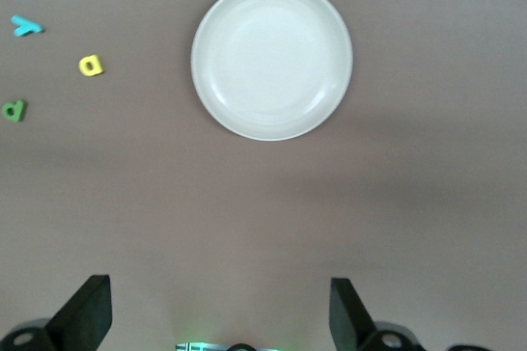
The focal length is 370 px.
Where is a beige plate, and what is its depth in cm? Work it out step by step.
Position in the image: (271, 59)
Opposite edges: (190, 60), (352, 60)
Size in pixels = 352 − 190 = 162 px
Physical size ≈ 20.0 cm
Distance from the camera = focal length × physical size ÷ size in pixels = 370 × 20.0 ÷ 162 = 45.7 cm
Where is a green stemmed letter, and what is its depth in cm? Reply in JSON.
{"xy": [13, 109], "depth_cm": 50.6}
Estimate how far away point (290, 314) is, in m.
0.62
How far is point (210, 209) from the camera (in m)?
0.56
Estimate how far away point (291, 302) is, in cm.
61.4
